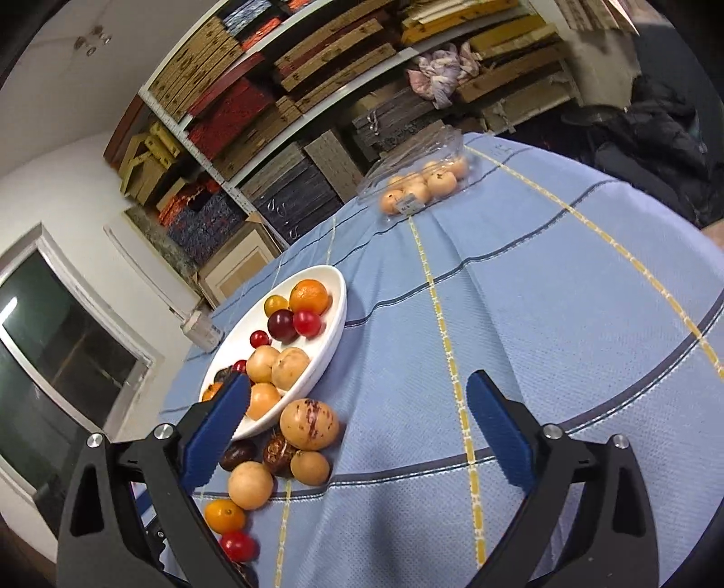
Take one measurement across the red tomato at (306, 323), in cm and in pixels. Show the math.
Physical size ≈ 3.3 cm
Edge pixels: (293, 318), (320, 329)
Apparent size = √((320 - 293)² + (329 - 318)²) = 29 px
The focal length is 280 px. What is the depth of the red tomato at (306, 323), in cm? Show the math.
Distance = focal length · physical size / apparent size = 280 · 3.3 / 29 = 31.9 cm
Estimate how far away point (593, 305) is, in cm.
13.2
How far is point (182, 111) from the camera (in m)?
0.998
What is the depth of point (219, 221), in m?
1.489
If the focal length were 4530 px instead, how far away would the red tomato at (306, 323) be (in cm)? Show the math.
Distance = focal length · physical size / apparent size = 4530 · 3.3 / 29 = 515.5 cm
